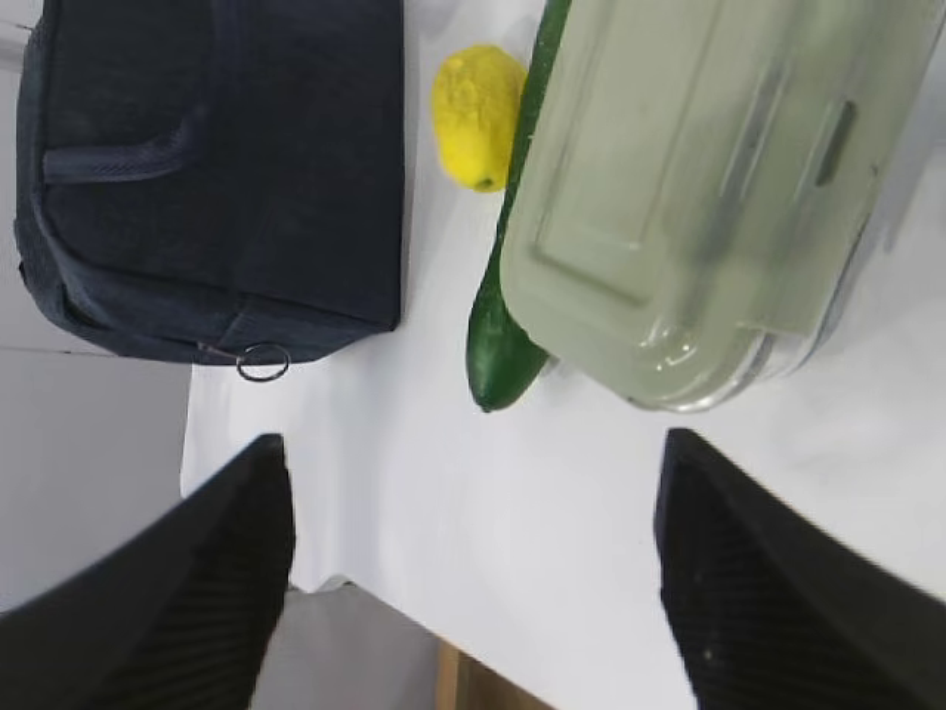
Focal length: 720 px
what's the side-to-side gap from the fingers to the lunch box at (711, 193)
right 57 millimeters
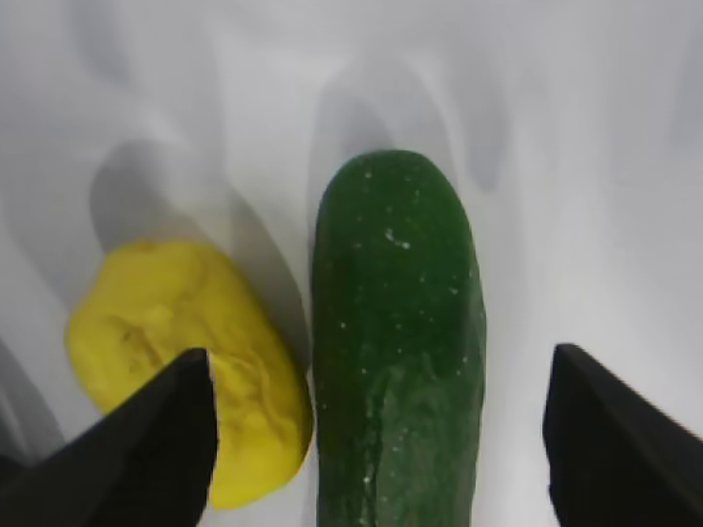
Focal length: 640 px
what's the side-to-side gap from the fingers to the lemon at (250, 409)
left 28 millimeters
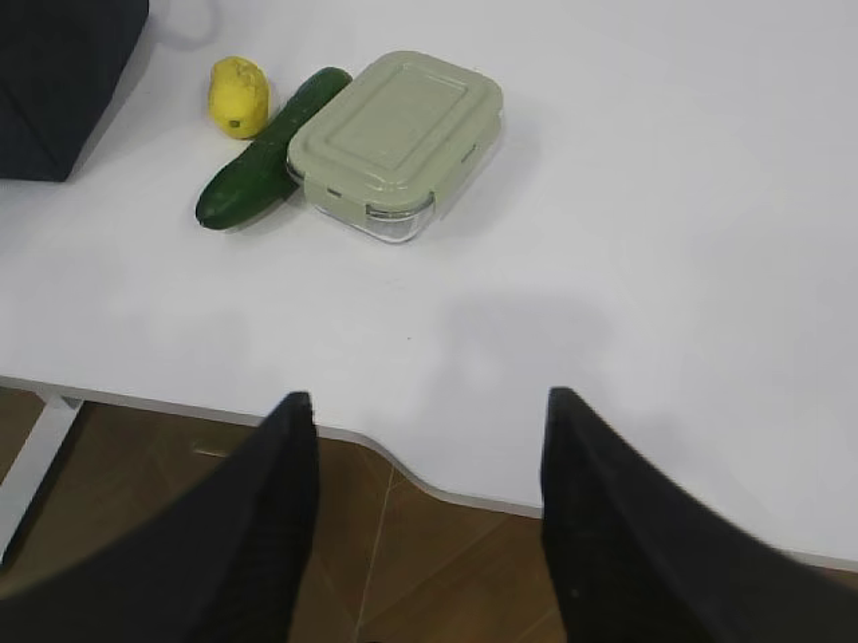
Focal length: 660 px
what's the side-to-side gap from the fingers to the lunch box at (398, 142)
left 11 millimeters
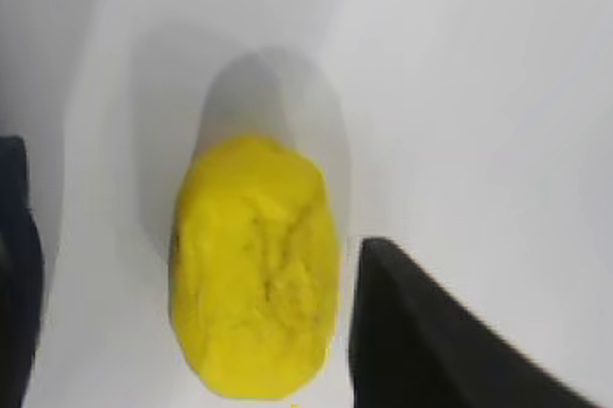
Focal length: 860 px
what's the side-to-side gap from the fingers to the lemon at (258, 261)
right 23 millimeters
